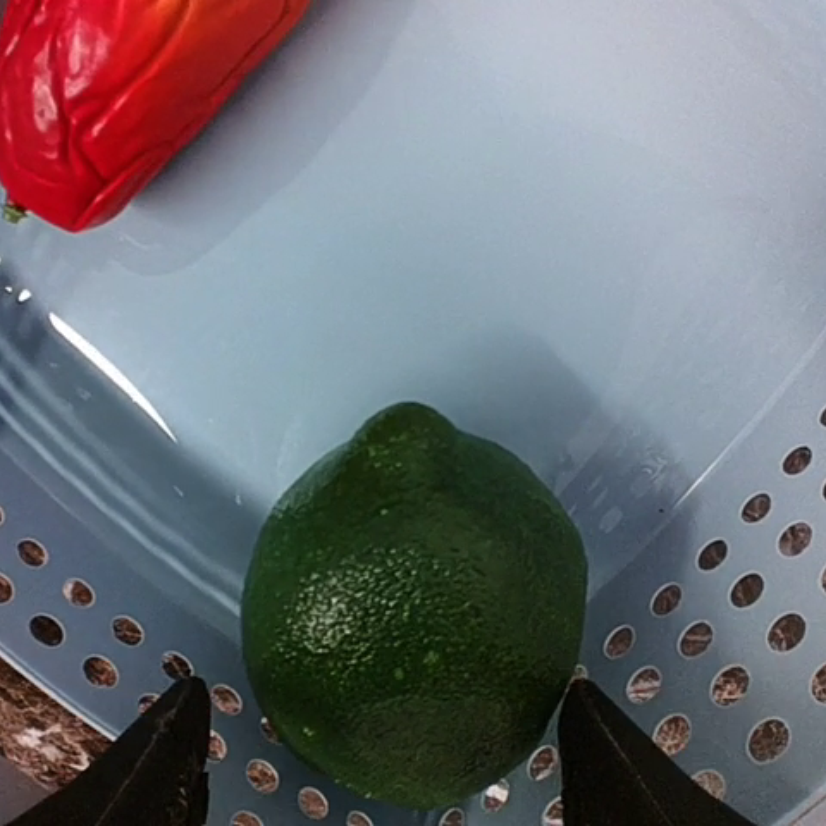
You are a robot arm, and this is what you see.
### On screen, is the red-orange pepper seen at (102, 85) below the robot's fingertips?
no

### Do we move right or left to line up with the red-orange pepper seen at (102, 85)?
left

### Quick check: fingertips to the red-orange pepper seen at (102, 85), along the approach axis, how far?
3.1 cm

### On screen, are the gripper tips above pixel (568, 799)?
yes

